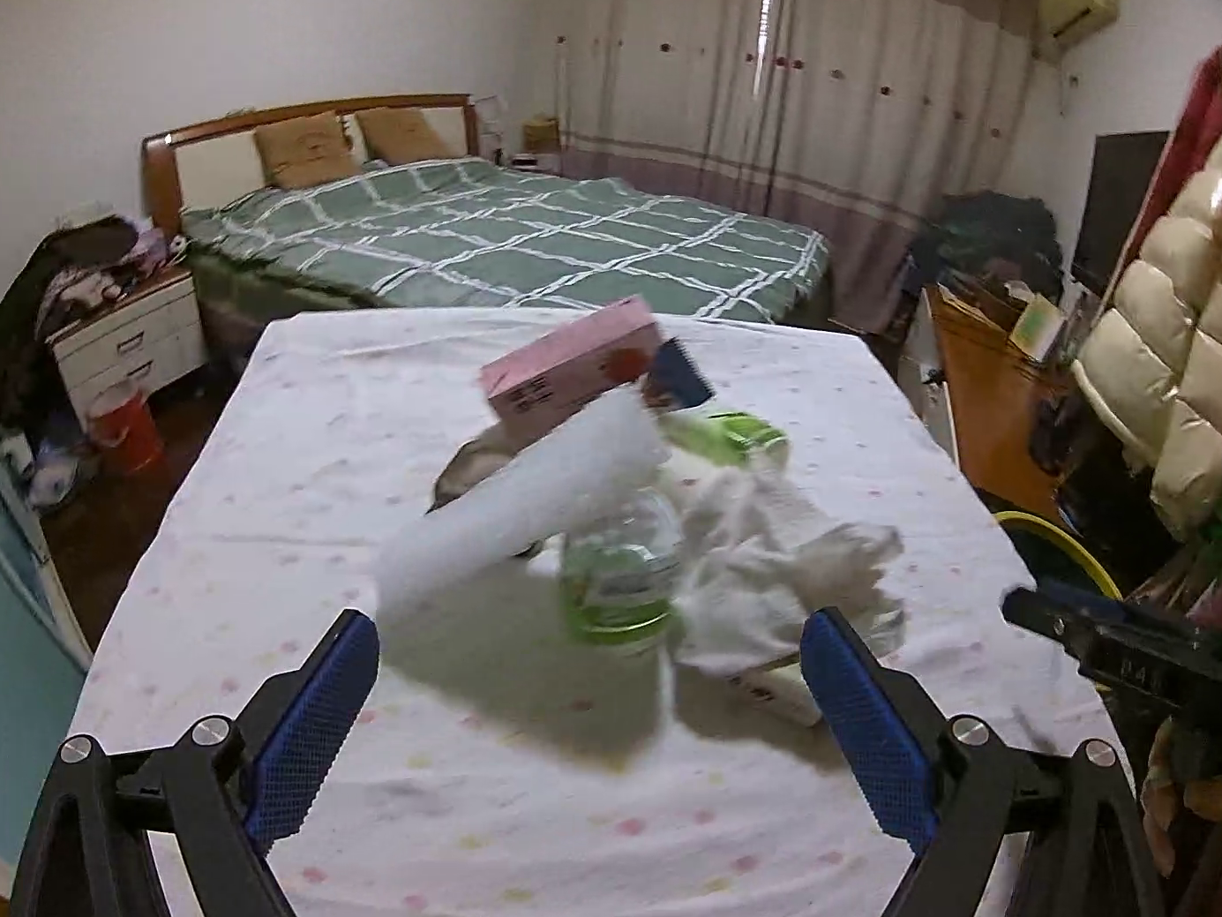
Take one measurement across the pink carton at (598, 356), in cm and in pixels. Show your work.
Actual size ~ 12.1 cm
Edges: (495, 411), (657, 326)
Size in the image = sqrt((657 - 495)**2 + (411 - 326)**2) = 183 px
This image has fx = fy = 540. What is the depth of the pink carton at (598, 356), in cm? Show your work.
Distance = focal length * actual size / size in the image = 540 * 12.1 / 183 = 35.7 cm
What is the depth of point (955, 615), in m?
0.283
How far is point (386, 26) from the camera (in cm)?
194.7
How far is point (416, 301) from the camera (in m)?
1.105
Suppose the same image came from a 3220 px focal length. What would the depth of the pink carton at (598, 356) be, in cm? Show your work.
Distance = focal length * actual size / size in the image = 3220 * 12.1 / 183 = 212.9 cm
